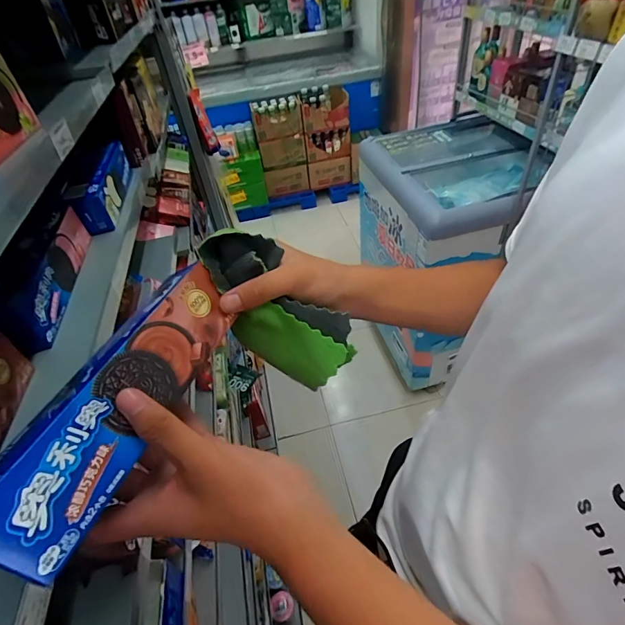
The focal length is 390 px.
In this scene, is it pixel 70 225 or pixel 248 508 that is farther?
pixel 70 225

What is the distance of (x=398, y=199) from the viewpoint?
1345 millimetres

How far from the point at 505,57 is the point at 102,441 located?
4.901 ft

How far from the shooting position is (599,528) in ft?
0.558

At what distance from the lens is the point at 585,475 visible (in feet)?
0.595

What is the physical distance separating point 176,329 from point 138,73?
0.850 m

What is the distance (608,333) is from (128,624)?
49.7 centimetres

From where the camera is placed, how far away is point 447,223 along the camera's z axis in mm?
1124

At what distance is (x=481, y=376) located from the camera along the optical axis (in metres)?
0.282

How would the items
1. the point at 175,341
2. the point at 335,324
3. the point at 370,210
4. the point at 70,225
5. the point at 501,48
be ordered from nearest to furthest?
the point at 175,341 → the point at 335,324 → the point at 70,225 → the point at 501,48 → the point at 370,210

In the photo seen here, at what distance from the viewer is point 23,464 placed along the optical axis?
20.0cm

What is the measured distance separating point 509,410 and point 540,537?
7.1cm

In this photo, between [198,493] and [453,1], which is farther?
[453,1]

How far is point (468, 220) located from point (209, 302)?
3.351ft

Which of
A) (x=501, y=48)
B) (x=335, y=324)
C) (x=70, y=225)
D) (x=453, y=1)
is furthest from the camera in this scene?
(x=453, y=1)

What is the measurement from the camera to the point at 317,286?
1.115 ft

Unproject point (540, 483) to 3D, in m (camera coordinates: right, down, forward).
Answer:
(0.125, 0.094, 0.213)

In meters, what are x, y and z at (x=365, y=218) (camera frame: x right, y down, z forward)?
(0.236, -0.423, 1.744)

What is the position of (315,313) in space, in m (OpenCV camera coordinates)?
(0.002, 0.001, 0.333)

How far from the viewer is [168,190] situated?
1.009m

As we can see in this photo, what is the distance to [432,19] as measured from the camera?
2.192 m

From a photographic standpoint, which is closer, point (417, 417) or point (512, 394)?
point (512, 394)

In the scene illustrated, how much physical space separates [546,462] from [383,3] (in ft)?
9.362
